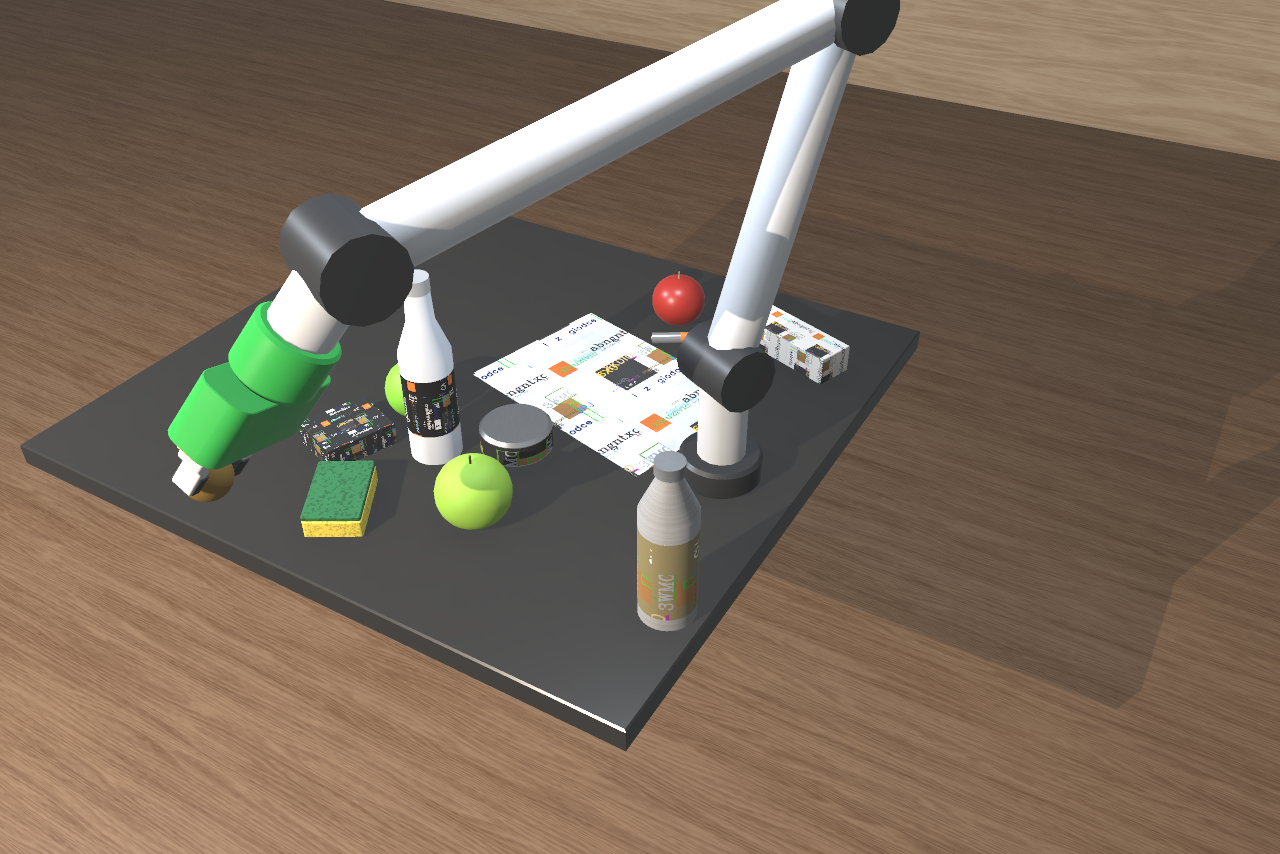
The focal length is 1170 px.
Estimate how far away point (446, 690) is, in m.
1.958
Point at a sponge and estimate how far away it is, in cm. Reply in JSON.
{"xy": [339, 499], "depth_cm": 125.8}
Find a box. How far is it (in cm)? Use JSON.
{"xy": [803, 347], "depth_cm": 148.2}
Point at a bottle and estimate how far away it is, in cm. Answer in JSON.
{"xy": [428, 380], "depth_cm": 128.2}
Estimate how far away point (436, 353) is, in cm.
127.1
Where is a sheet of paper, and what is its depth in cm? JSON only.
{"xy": [603, 390], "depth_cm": 147.2}
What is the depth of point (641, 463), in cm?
135.4
